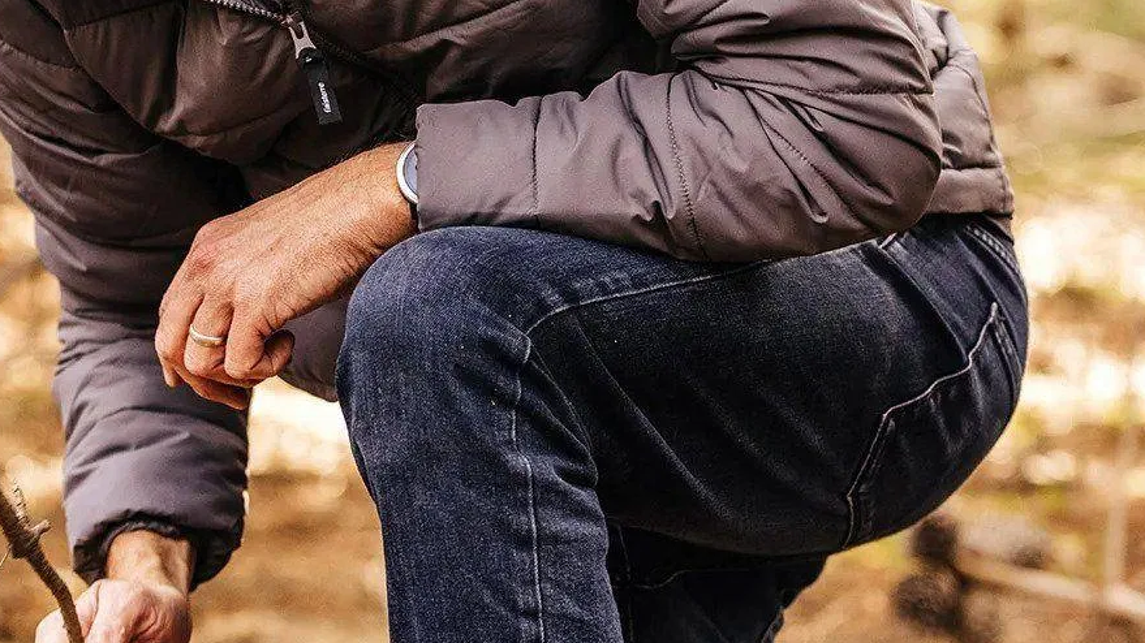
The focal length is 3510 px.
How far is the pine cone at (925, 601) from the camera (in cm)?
864.1
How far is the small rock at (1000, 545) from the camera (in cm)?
878.1
